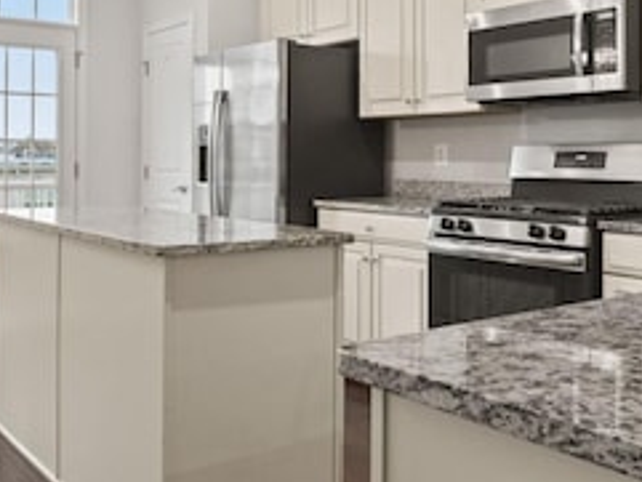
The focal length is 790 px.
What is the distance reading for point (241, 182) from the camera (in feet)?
14.5

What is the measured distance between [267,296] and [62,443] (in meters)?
0.96

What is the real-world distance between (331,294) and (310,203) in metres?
1.89

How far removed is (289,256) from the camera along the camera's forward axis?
2296mm

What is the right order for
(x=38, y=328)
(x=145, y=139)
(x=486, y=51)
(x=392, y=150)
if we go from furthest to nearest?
(x=145, y=139), (x=392, y=150), (x=486, y=51), (x=38, y=328)

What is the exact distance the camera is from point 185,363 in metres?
2.09

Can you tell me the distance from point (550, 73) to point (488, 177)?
2.78 feet

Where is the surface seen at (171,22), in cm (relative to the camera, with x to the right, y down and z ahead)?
(-103, -150, 518)

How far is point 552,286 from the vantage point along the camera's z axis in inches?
121

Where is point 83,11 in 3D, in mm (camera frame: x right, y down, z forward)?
(-1688, -1625, 5282)

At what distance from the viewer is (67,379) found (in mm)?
2577

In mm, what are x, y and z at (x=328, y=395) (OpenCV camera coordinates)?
(9, 449, 2418)

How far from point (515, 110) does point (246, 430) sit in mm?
2299

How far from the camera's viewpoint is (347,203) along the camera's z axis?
409 cm

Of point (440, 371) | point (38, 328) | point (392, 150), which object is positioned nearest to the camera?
point (440, 371)

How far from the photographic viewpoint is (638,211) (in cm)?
316

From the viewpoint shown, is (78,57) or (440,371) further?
(78,57)

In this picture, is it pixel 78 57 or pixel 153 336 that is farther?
pixel 78 57

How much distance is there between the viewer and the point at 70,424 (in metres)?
2.57

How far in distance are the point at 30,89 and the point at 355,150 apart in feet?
7.71

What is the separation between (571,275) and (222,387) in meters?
1.46

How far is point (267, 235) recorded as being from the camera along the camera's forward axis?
7.51 ft

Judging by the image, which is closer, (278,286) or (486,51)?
(278,286)
